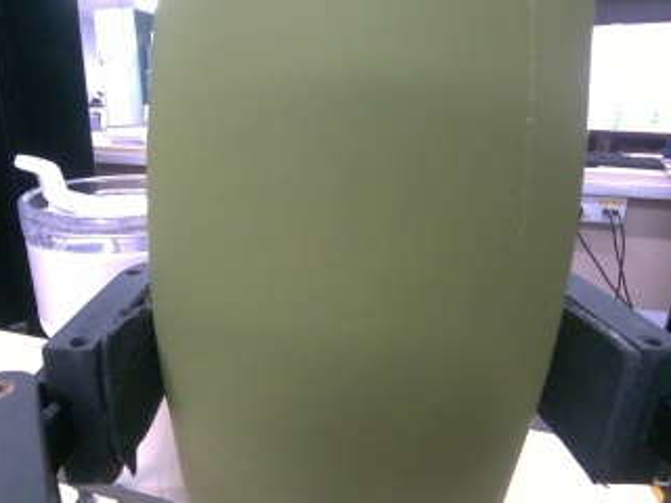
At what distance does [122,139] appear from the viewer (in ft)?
5.911

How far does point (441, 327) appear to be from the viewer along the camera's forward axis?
0.187ft

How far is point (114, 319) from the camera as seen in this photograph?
70mm

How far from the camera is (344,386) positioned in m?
0.058

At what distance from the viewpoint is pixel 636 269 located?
141.9 centimetres

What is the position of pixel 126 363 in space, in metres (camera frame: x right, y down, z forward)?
(-0.034, 0.018, 0.070)

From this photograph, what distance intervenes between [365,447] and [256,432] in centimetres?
1.5

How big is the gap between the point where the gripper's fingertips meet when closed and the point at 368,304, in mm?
58

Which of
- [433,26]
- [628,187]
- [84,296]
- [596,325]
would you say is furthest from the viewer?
[628,187]

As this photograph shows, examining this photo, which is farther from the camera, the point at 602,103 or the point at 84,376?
the point at 602,103

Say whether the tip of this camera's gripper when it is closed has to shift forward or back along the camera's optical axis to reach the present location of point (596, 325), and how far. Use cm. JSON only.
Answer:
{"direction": "back", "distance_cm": 3.6}

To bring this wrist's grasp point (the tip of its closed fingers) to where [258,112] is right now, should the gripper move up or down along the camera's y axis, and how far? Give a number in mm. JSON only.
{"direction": "up", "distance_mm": 24}

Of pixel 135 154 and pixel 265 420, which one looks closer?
pixel 265 420

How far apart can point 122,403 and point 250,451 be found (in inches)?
0.88

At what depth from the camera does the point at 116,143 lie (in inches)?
67.53

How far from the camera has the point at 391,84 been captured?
48 mm

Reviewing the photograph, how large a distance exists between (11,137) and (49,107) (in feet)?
0.468

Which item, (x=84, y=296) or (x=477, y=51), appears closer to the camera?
(x=477, y=51)

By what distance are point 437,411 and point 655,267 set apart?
162.7cm

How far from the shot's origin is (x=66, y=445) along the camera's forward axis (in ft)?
0.208

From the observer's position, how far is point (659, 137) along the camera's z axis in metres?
1.600

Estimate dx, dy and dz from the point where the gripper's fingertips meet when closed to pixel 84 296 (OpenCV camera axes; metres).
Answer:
(-0.110, 0.011, 0.079)

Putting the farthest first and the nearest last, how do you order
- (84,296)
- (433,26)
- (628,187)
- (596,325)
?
(628,187)
(84,296)
(596,325)
(433,26)

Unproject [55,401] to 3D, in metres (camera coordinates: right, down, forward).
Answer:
(-0.041, 0.022, 0.063)

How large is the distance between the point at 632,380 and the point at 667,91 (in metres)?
1.861

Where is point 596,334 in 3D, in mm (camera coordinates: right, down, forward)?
(42, 13, 77)

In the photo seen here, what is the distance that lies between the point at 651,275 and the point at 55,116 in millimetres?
1863
